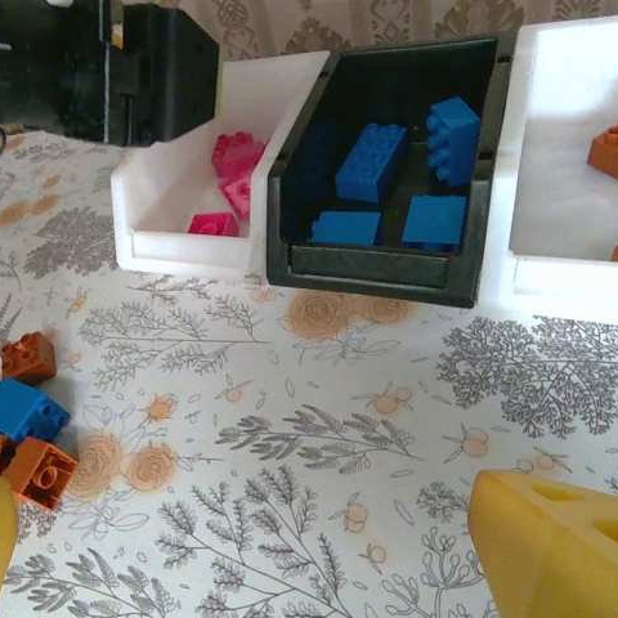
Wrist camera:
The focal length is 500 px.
Operator: If an outpainting tool extended the scene outward past the orange brick at [28, 359], away from the blue brick at [366, 173], which border would grow, left or right?
Robot: left
Operator: If the photo is rotated 180 degrees, on which side of the orange brick at [28, 359] does the blue brick at [366, 173] appear, left or right?
Robot: left
Operator: If the gripper ignored the item closer to the image's bottom edge, which of the orange brick at [28, 359] or the blue brick at [366, 173] would it pick?
Robot: the blue brick
